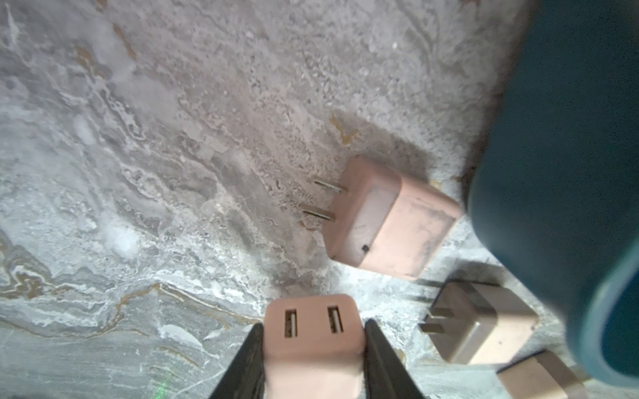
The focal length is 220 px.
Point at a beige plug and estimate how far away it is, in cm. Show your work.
Position in the image: (314, 330)
Edges: (263, 346), (364, 346)
Apparent size = 364 − 263 = 101 px
Real size ≈ 3.6 cm
Distance from the camera = focal length × real size ÷ apparent size = 220 × 3.6 ÷ 101 = 7.8 cm
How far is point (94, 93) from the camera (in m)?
0.084
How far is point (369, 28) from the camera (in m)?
0.083
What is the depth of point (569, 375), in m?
0.167
